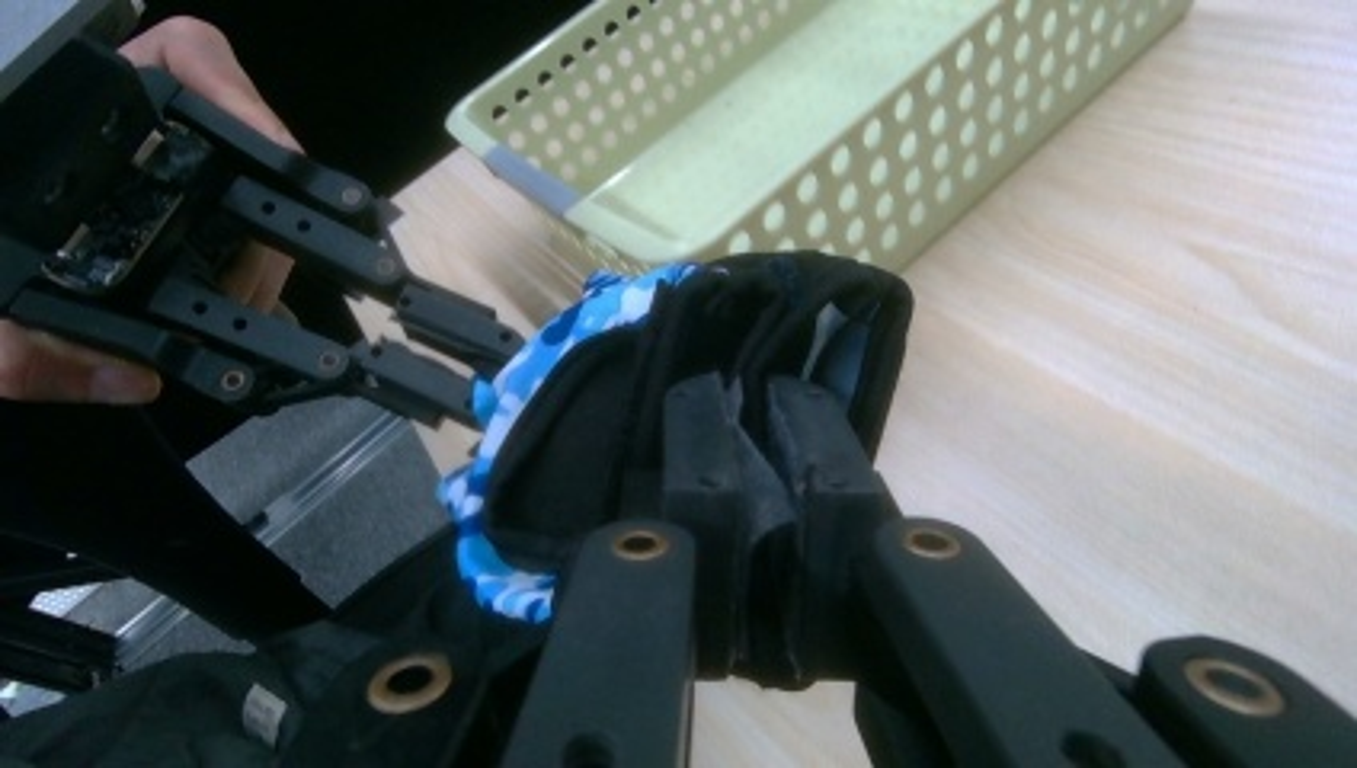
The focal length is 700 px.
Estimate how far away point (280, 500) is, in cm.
140.3
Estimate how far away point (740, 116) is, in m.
0.40
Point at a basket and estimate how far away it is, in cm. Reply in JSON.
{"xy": [715, 129], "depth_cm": 39.7}
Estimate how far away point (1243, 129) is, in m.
0.26
